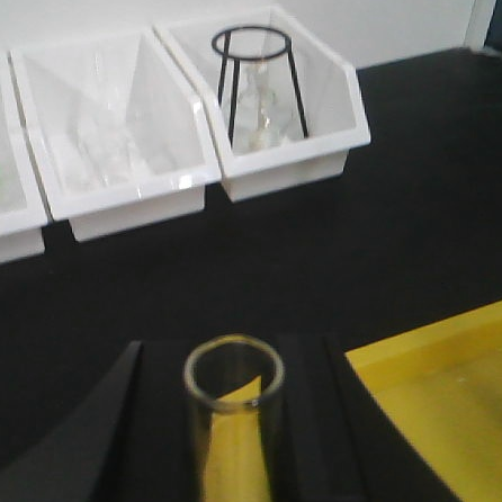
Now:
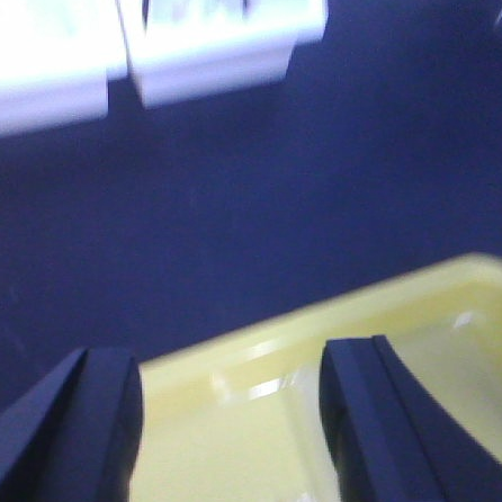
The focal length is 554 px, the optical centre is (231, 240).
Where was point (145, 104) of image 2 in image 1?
[232, 199]
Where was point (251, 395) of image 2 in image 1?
hidden
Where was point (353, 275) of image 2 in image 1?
[415, 320]
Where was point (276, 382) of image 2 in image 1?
hidden
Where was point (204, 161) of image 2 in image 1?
[282, 239]
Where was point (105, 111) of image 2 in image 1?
[202, 207]
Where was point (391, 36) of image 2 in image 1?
[427, 138]
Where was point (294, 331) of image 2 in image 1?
[369, 356]
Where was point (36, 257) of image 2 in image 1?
[159, 314]
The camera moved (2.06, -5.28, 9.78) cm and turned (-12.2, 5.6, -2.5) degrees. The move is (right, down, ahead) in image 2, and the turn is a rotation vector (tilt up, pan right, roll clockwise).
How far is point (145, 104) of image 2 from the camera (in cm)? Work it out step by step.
Match in image 1: (232, 199)
Lens distortion: small
With the camera's turn undone = (232, 199) rotated by (12.2, -5.6, 2.5) degrees = (181, 75)
Parallax in x = 181 - 145 = 36 px
Pixels from centre = 181 - 231 = -50 px
Depth = (focal length * move right - pixels from centre * move ahead) / parallax = (554 * 2.06 - (-50) * 9.78) / 36 = (1141.24 - (-489)) / 36 = 1630.24 / 36 = 45.3 cm
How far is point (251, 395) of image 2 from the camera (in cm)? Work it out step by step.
Match in image 1: hidden, so can't triangulate
Depth by eye ≈ 32.6 cm
